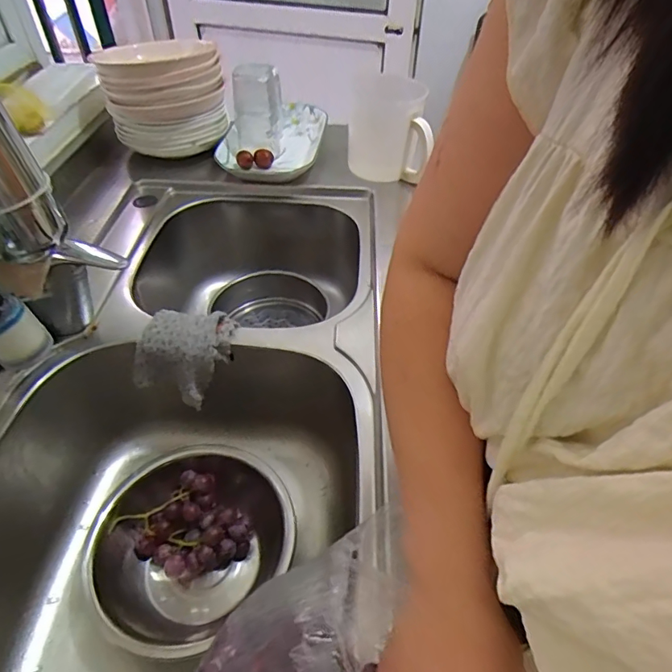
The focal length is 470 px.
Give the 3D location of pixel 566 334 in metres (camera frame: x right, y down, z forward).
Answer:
(0.096, -0.001, 0.198)

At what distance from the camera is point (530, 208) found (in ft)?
0.71

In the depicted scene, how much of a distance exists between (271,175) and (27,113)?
0.36 meters

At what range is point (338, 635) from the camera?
25.2 cm

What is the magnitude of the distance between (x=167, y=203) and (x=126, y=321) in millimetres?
275

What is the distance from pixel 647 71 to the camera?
0.15 m

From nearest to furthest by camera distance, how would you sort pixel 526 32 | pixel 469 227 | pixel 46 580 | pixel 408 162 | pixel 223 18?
pixel 526 32
pixel 469 227
pixel 46 580
pixel 408 162
pixel 223 18

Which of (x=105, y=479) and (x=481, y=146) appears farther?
(x=105, y=479)

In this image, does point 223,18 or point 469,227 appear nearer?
point 469,227

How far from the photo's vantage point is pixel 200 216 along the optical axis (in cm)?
82.1

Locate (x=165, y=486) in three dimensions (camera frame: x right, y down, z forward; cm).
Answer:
(-21.7, 19.2, 60.6)

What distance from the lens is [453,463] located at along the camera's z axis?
11.86 inches

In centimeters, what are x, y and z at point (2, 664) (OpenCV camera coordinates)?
(-32.8, 32.4, 46.8)

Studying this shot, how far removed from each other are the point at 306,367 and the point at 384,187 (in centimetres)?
40.2

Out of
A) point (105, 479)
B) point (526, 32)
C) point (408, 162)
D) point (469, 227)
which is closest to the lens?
point (526, 32)

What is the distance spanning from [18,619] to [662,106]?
66.6 centimetres

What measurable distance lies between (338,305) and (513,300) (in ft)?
2.18

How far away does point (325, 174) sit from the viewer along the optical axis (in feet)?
2.71

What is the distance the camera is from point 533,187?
21.4 cm

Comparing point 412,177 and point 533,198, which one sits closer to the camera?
point 533,198

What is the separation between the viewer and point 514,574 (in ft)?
0.67

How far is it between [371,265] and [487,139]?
43.0 centimetres

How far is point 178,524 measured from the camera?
558 mm
